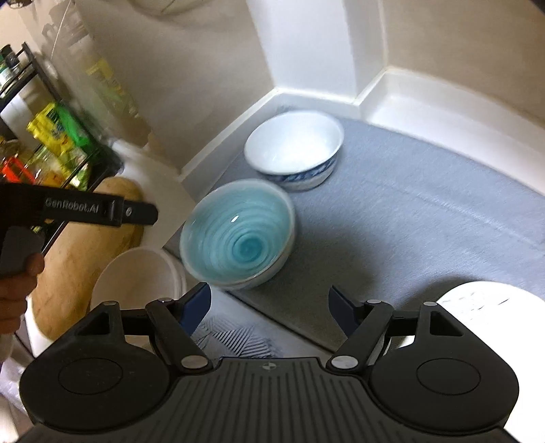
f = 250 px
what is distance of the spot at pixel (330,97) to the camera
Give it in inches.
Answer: 12.6 in.
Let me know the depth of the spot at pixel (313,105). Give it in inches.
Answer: 13.8 in.
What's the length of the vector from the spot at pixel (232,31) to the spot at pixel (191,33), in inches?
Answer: 2.5 in.
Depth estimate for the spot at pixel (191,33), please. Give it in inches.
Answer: 8.4 in.
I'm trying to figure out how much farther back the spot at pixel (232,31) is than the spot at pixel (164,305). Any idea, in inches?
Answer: 6.2 in.
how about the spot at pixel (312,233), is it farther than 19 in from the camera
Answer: No.
